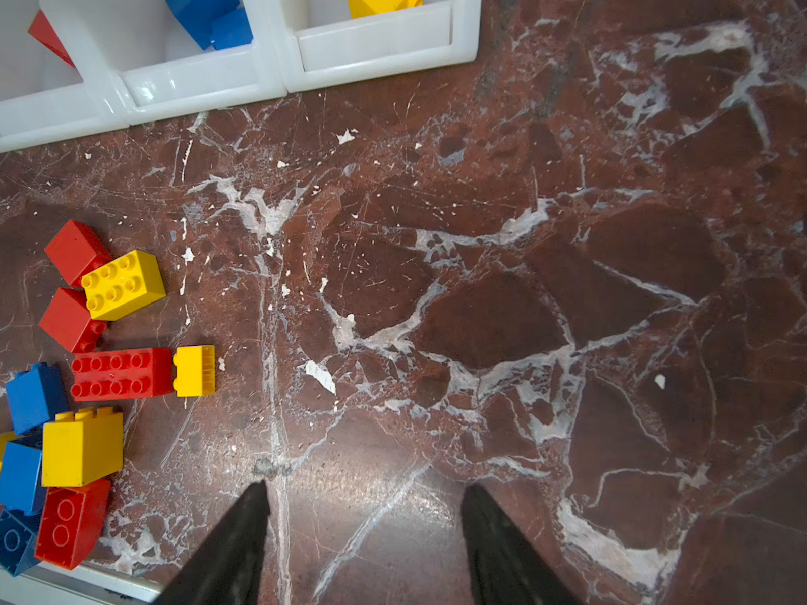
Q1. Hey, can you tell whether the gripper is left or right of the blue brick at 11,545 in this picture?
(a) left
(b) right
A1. (b)

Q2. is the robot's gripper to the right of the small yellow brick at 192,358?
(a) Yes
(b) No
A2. (a)

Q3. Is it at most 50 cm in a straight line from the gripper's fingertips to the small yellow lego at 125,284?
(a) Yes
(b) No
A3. (a)

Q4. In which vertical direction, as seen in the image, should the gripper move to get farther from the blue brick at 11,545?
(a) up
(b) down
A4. (a)

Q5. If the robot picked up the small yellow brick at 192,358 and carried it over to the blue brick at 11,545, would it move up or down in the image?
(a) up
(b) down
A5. (b)

